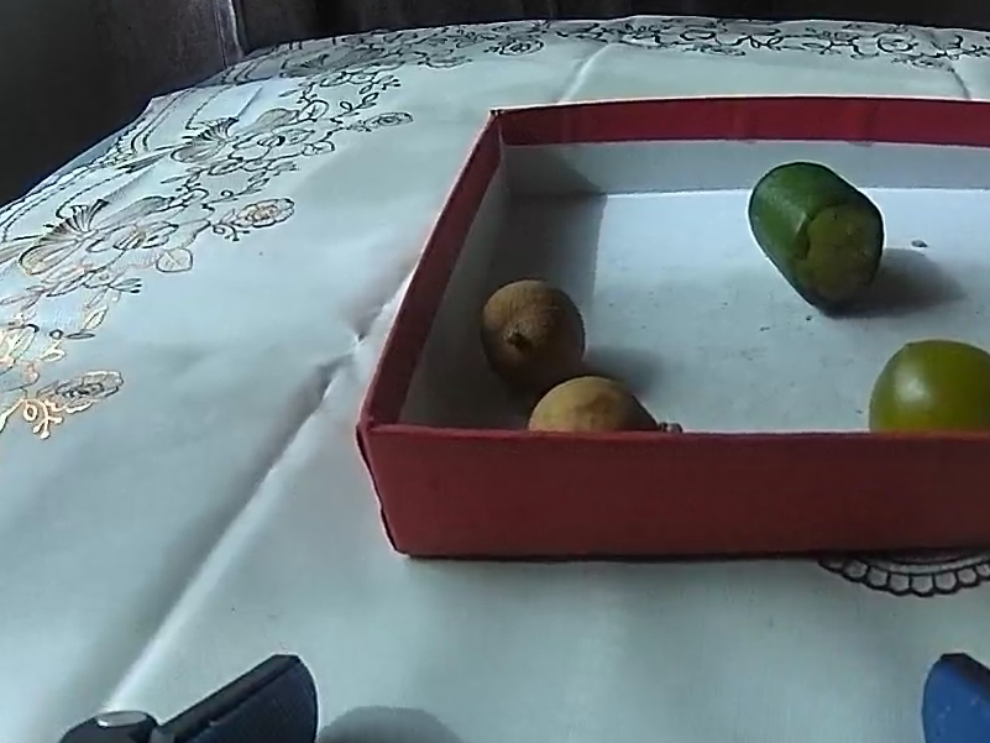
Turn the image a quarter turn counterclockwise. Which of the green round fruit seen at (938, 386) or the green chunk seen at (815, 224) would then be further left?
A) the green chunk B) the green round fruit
A) the green chunk
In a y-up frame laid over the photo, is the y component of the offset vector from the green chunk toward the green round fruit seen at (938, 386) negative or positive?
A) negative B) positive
A) negative
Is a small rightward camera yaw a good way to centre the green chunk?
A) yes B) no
A) yes
